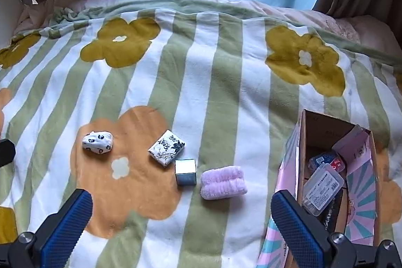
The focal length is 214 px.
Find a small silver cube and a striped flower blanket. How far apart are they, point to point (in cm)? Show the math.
Small silver cube: at (186, 171), depth ≈ 37.9 cm
Striped flower blanket: at (214, 89), depth ≈ 49.2 cm
Difference across the image ≈ 18.7 cm
Depth difference = 49.2 - 37.9 = 11.3 cm
Total distance = √(difference across the image² + depth difference²) = √(18.7² + 11.3²) = 21.8 cm
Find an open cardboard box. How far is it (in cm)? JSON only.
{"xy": [302, 158], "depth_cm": 29.2}
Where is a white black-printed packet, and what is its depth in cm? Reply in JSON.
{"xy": [167, 152], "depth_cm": 42.3}
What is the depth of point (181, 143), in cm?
43.3
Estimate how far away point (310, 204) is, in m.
0.309
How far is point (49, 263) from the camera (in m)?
0.061
